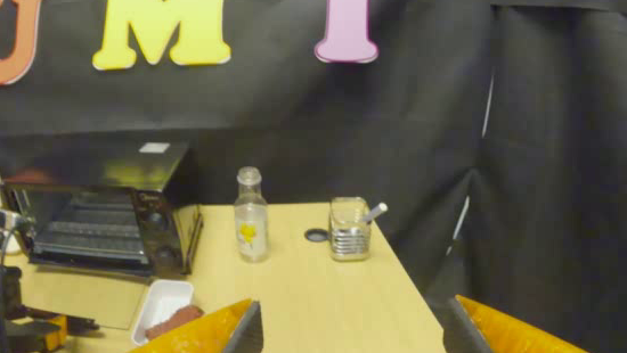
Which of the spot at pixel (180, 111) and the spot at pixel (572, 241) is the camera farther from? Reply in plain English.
I think the spot at pixel (180, 111).
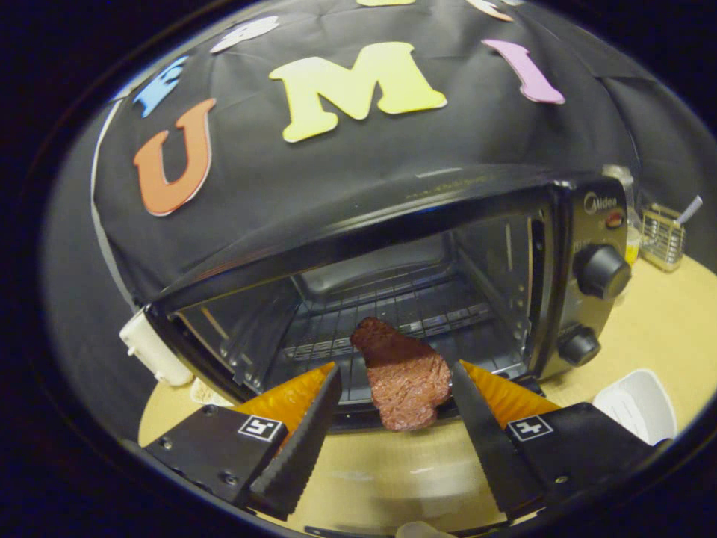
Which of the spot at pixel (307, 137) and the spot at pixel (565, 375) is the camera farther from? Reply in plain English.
I think the spot at pixel (307, 137).
